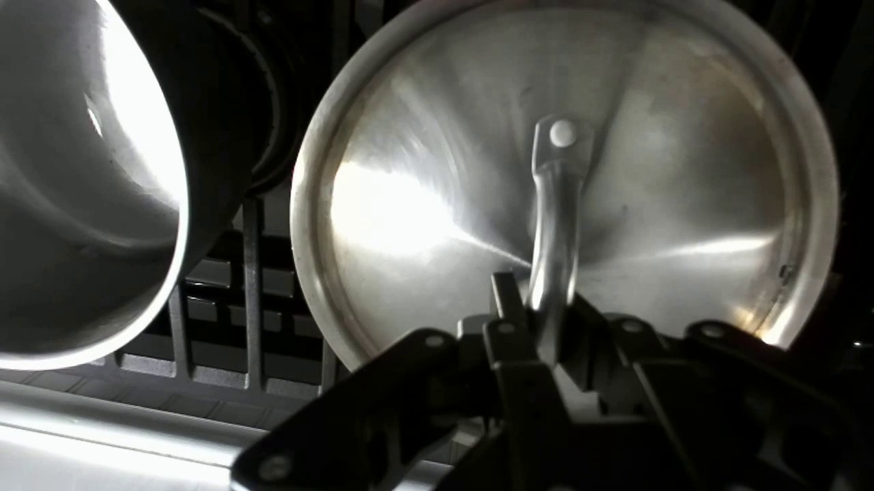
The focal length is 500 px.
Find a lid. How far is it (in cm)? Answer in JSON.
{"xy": [708, 213], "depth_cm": 17.4}
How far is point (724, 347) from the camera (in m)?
0.116
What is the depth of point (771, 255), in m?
0.178
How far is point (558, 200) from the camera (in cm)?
15.6
